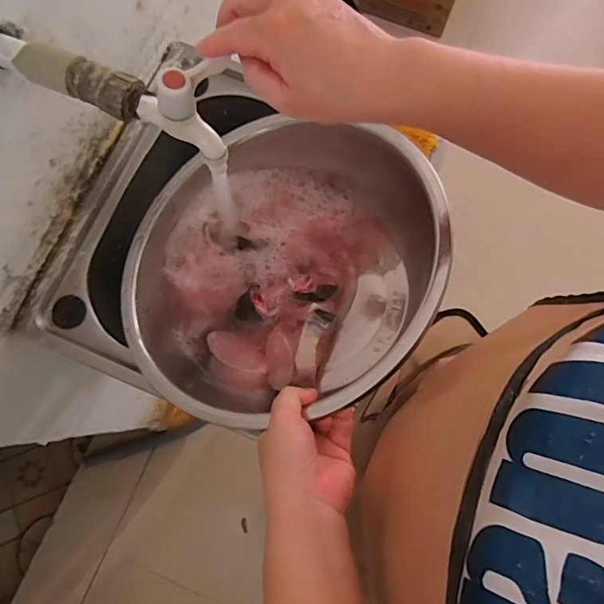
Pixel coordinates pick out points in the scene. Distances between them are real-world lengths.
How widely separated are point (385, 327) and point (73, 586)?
1.243 metres

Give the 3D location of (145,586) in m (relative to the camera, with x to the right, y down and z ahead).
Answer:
(-0.403, 0.737, 1.283)

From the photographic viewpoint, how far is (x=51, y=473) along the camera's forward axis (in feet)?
4.593

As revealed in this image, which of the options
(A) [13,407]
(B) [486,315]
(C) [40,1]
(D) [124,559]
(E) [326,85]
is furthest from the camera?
(B) [486,315]

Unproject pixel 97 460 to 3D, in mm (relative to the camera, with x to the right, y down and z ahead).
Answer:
(-547, 424, 1322)

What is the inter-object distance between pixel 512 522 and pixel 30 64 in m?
0.461

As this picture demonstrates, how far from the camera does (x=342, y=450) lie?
39.6 cm

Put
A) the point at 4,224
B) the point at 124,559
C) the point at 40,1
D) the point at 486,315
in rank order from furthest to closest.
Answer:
the point at 486,315
the point at 124,559
the point at 4,224
the point at 40,1

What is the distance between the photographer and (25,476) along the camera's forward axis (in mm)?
1383

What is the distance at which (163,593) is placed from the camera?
4.189 ft

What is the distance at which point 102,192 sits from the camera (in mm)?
598

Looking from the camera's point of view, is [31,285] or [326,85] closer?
[326,85]

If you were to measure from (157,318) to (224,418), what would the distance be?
0.550ft

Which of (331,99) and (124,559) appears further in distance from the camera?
(124,559)

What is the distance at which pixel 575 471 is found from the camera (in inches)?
7.63

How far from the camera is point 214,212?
0.559 m

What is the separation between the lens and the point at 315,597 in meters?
0.308

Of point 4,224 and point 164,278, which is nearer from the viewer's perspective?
point 4,224

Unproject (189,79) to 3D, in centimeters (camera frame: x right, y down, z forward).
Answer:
(-8.1, -16.1, 34.9)

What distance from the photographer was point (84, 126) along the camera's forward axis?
0.537 metres

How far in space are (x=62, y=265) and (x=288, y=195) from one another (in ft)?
0.905

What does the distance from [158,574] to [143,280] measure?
1.059 metres

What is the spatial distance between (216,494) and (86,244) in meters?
0.950
